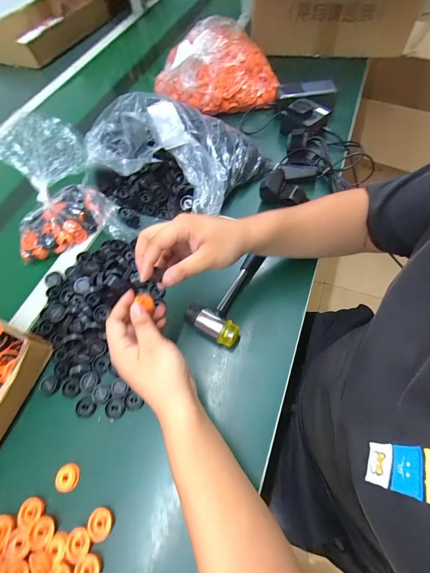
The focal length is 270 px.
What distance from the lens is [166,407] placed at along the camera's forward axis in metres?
0.26

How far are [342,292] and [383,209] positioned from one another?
3.168 feet

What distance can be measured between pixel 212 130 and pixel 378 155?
95.1 cm

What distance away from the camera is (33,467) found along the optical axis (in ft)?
1.24

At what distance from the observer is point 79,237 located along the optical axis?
1.637 feet

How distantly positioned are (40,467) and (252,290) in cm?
39.9

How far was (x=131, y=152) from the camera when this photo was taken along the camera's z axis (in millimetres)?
475

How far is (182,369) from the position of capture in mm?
281

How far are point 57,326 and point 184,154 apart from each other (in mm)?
352

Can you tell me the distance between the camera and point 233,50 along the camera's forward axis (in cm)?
62.3

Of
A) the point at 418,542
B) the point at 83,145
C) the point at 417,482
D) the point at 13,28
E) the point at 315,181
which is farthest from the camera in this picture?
the point at 13,28

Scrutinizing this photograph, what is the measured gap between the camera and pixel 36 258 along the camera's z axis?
1.603 ft

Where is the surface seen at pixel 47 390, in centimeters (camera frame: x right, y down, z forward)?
(-23.3, 14.4, 37.4)

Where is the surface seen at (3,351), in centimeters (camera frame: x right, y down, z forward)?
(-29.6, 9.2, 37.8)

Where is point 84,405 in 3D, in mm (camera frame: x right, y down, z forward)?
(-175, 160, 363)

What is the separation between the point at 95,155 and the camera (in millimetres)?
452

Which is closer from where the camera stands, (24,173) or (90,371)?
(90,371)

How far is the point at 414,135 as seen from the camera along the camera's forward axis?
1095 mm

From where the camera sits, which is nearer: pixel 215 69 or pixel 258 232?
pixel 258 232

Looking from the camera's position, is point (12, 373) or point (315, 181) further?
point (315, 181)

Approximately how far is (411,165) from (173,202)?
1217 mm

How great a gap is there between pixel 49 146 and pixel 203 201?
274 mm

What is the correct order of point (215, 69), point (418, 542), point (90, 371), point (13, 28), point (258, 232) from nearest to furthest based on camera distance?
point (418, 542) < point (258, 232) < point (90, 371) < point (215, 69) < point (13, 28)
